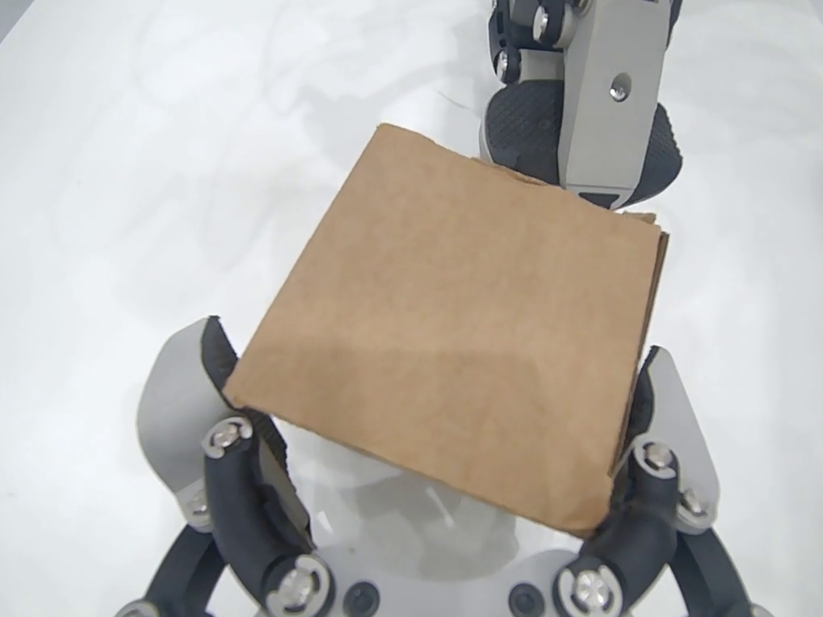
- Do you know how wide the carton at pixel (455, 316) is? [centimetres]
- about 8 centimetres
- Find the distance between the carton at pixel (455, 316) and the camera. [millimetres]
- about 92 millimetres
